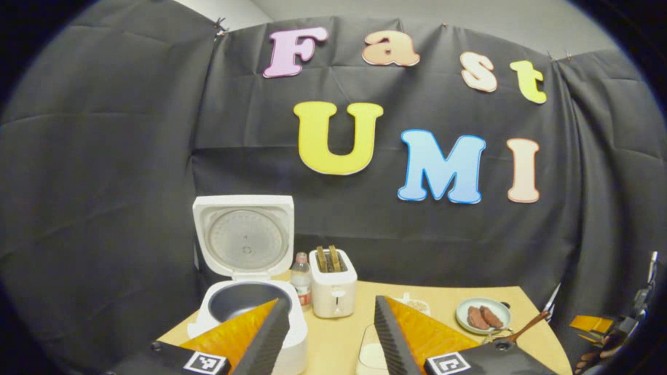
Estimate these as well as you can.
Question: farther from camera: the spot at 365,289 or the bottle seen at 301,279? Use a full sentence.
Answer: Of the spot at 365,289 and the bottle seen at 301,279, the one farther from the camera is the spot at 365,289.

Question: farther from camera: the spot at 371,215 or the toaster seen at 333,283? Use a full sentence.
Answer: Of the spot at 371,215 and the toaster seen at 333,283, the one farther from the camera is the spot at 371,215.

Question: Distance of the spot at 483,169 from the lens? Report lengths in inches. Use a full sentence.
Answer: Relative to the camera, the spot at 483,169 sits at a depth of 16.9 in.

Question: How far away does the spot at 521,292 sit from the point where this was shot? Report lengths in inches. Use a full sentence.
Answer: Looking through the camera, the spot at 521,292 is about 16.7 in away.

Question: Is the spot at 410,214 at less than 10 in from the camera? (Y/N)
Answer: N.

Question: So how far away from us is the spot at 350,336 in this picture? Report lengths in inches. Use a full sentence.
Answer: Relative to the camera, the spot at 350,336 sits at a depth of 12.7 in.

